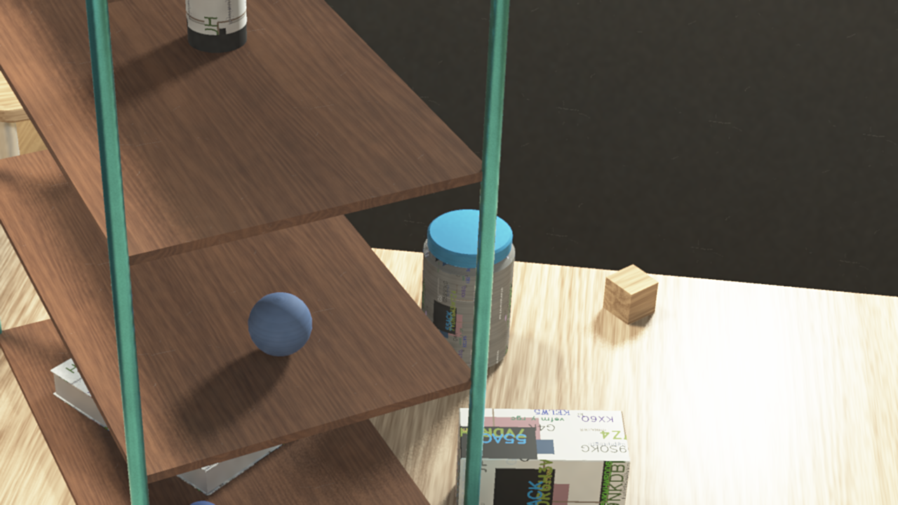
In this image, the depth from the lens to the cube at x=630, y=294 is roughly 162 cm.
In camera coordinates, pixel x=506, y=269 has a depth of 152 cm.
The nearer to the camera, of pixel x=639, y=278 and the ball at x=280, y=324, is the ball at x=280, y=324.
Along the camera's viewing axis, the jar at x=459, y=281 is 151 cm out.
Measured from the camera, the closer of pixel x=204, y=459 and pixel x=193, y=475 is pixel x=204, y=459.
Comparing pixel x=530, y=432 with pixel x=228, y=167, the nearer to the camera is pixel x=228, y=167.
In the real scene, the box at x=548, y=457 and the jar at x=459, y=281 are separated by 22 cm, point to point.
